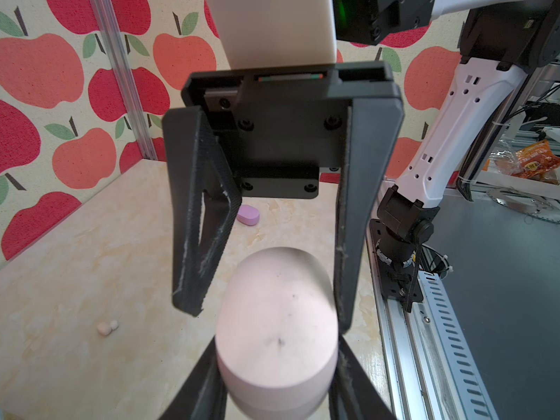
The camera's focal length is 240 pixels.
(1) From where this photo was taken, how far away is the spot at pixel (33,247)? Roughly is fine.
Solution: The camera is 19 in from the spot at pixel (33,247).
(2) From where this photo was taken, how far away is the spot at pixel (483,201)? Roughly is fine.
Solution: The camera is 26 in from the spot at pixel (483,201).
(3) From where this photo was taken, how far away is the spot at pixel (392,230)? Roughly is fine.
Solution: The camera is 17 in from the spot at pixel (392,230).
(4) From where this photo was taken, how far away is the spot at pixel (477,31)? Roughly is fine.
Solution: The camera is 11 in from the spot at pixel (477,31).
(5) From where this photo was taken, how far away is the spot at pixel (18,140)? Roughly is fine.
Solution: The camera is 19 in from the spot at pixel (18,140).
(6) From where this photo was taken, how far away is the spot at pixel (324,294)? Roughly is fine.
Solution: The camera is 4 in from the spot at pixel (324,294).
(7) 4 in — is the spot at pixel (249,383) closer than that to the camera? Answer yes or no.
Solution: yes
